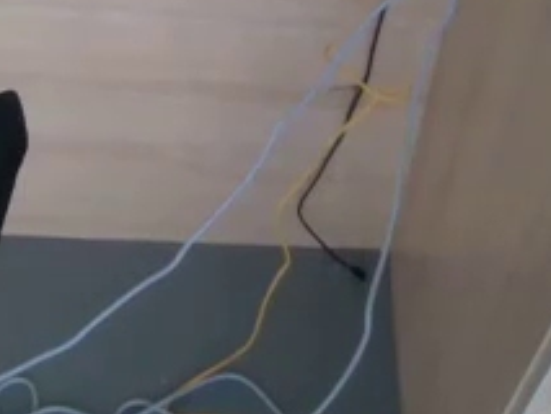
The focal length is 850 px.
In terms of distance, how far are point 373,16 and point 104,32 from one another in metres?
0.297

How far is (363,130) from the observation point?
1.053m

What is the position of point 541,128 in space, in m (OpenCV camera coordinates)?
(0.193, -0.056, 0.619)

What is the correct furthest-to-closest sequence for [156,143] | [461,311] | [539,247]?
1. [156,143]
2. [461,311]
3. [539,247]

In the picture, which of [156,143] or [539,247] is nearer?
[539,247]

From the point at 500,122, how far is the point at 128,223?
2.082ft

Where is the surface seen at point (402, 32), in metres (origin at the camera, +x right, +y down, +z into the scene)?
(0.140, -0.188, 0.935)

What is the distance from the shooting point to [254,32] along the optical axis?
95.2cm

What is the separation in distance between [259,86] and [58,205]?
35.8 cm

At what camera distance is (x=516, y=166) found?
679mm

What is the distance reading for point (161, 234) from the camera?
1.231m

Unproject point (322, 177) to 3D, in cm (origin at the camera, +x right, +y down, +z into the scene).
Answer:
(6.3, -3.6, 112.1)

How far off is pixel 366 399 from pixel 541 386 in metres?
0.517

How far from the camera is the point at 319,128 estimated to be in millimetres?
1057

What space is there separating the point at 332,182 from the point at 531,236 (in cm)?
50.5

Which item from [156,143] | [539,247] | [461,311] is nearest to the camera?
[539,247]

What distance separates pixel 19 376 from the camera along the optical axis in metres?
1.116

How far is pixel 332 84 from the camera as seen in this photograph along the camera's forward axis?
3.292ft

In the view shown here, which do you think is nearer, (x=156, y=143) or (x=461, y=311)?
(x=461, y=311)

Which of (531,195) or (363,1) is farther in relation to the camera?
(363,1)

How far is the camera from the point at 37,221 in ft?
4.011

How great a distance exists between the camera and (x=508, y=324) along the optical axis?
68.2 centimetres

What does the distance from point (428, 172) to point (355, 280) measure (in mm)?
265
